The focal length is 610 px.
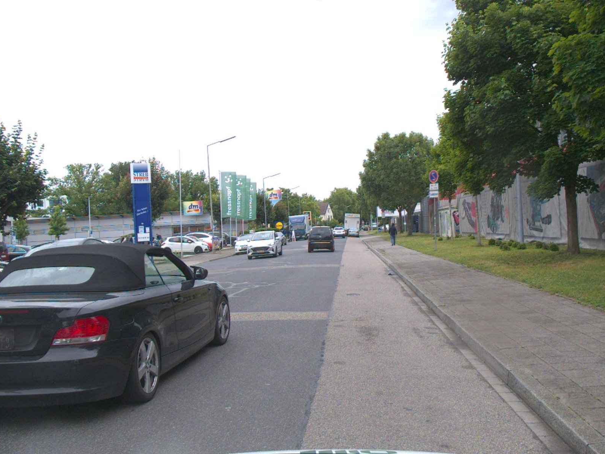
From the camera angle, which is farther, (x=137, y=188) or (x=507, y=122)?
(x=137, y=188)

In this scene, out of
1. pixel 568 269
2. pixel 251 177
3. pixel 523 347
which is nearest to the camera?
pixel 523 347

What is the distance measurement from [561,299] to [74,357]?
8522 mm

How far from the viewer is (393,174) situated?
60.3 metres

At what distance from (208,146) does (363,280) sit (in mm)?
33887

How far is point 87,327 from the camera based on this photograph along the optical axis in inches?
182

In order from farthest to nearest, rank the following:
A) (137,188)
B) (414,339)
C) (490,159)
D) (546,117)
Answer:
(137,188) > (490,159) > (546,117) > (414,339)

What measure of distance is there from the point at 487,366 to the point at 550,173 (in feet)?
36.8

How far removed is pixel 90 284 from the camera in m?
5.04

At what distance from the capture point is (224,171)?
55937mm

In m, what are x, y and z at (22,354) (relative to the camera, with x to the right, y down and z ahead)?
(-2.02, 0.88, 4.45)

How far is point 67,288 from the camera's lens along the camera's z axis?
15.0 ft

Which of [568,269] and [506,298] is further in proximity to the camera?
[568,269]

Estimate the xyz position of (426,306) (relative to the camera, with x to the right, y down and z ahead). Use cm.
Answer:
(246, 150, 1204)

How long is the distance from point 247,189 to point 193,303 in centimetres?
5649

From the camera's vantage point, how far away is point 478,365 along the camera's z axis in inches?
269

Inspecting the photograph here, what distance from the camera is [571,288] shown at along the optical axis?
438 inches

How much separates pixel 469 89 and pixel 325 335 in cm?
1342

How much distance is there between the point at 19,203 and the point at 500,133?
1919 centimetres

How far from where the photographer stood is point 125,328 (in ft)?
16.9

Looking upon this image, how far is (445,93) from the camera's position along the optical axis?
1883 centimetres

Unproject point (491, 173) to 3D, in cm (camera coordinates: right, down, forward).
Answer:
(671, -179, 2149)

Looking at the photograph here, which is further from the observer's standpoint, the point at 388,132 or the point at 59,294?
the point at 388,132
